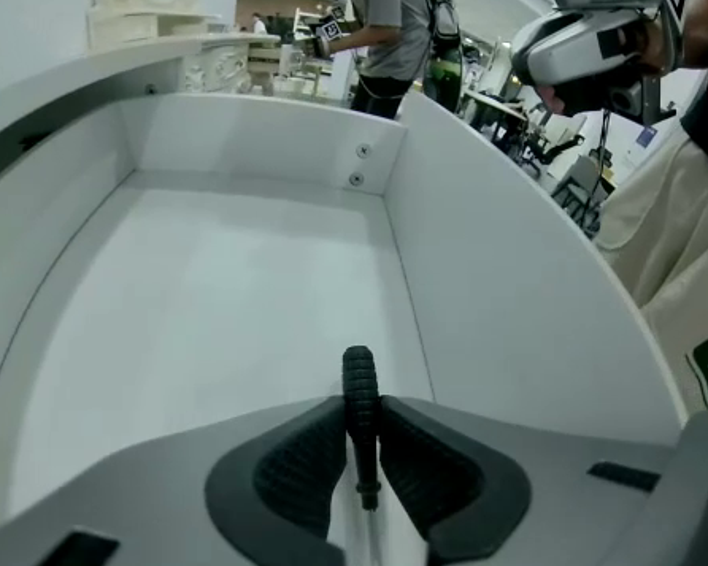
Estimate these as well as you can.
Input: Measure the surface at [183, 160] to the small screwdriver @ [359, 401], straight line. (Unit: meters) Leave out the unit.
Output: 0.271
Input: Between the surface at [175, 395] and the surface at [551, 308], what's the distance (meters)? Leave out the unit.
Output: 0.171
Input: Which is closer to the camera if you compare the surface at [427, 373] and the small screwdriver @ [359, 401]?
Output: small screwdriver @ [359, 401]
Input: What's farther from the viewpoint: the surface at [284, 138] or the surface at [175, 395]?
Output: surface at [284, 138]
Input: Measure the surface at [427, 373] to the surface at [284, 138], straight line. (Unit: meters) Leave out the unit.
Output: 0.231
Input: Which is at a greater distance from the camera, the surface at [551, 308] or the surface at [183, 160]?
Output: surface at [183, 160]
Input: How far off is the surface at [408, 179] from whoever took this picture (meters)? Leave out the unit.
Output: 0.198
